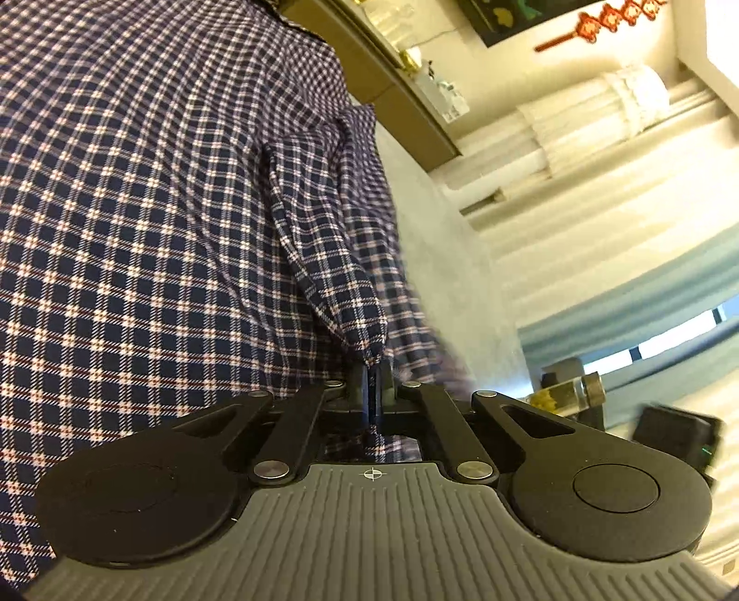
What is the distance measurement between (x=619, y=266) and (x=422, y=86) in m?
1.426

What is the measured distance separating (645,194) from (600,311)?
76.3 cm

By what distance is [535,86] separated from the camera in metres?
1.715

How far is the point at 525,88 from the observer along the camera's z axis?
1.730 metres

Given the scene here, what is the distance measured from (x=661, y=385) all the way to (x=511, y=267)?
3.702 feet

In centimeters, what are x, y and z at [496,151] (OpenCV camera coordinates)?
(68.1, -79.6, 177.6)

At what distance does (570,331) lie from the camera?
65.43 inches

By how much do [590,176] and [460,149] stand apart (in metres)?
0.824

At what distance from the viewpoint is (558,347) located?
1694 millimetres

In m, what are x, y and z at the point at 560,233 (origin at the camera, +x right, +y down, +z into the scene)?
(1.069, -0.340, 1.789)

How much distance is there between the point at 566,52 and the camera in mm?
1465

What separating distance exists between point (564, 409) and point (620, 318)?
1.399 metres

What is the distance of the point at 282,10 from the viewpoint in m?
0.912

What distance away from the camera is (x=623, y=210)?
1569mm

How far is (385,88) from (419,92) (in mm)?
251

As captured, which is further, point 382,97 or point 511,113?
point 511,113

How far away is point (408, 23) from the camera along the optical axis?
1.235 metres

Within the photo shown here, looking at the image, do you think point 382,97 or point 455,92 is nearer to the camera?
point 382,97

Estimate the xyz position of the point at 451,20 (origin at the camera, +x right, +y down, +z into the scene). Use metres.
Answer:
(0.378, -1.370, 1.316)

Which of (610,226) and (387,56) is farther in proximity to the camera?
(610,226)

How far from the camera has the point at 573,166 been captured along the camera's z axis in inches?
68.34
